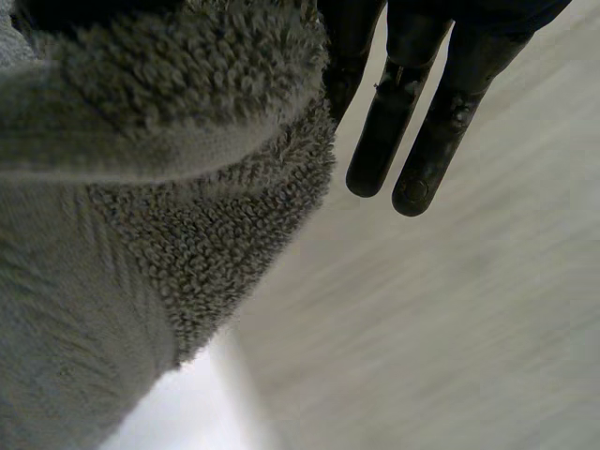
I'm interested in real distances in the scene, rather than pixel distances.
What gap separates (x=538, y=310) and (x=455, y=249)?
12.1 cm

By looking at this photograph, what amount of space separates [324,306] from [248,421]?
19.7cm

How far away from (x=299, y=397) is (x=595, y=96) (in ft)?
1.901

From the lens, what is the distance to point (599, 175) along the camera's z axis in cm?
47.1

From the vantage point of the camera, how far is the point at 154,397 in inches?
17.27

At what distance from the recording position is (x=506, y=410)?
0.436 m

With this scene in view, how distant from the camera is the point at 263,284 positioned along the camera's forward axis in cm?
57.6

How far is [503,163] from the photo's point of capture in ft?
1.682

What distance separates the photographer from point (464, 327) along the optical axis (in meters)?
0.474

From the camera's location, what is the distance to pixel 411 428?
462 mm

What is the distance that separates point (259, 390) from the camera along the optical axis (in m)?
0.535

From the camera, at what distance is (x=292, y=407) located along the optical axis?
1.685 feet

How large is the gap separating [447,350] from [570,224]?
0.735ft

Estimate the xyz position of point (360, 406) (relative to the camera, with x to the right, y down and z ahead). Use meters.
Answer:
(0.085, 0.245, 0.487)

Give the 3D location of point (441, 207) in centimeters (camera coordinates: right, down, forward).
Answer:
(20.5, -2.0, 52.4)

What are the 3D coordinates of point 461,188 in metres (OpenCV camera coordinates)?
(0.234, -0.047, 0.522)

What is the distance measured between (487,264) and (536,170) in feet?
0.484

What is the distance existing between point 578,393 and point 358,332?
10.18 inches
